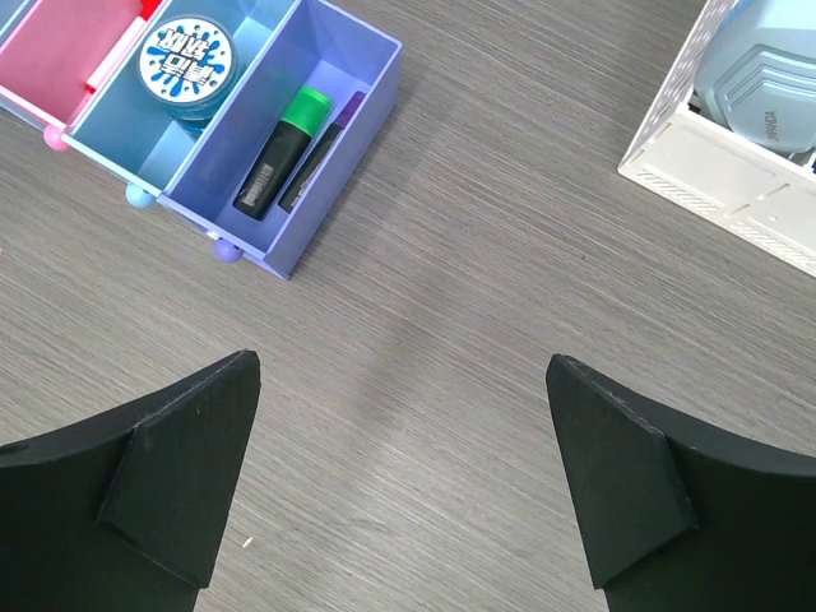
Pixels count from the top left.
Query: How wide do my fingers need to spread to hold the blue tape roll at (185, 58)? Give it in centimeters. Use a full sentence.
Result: From the image, the width of the blue tape roll at (185, 58) is estimated at 6 cm.
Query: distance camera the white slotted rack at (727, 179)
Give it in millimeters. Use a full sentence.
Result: Seen from the camera, the white slotted rack at (727, 179) lies at a depth of 325 mm.
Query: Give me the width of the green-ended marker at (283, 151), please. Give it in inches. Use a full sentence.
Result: In reality, the green-ended marker at (283, 151) is 1 in wide.
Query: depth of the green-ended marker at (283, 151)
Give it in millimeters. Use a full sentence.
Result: The distance between the lens and the green-ended marker at (283, 151) is 363 mm.
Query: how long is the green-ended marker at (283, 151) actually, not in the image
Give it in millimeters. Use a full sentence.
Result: The estimated length of the green-ended marker at (283, 151) is 105 mm.
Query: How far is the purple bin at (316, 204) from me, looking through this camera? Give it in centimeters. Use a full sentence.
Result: The camera is separated from the purple bin at (316, 204) by 33 cm.
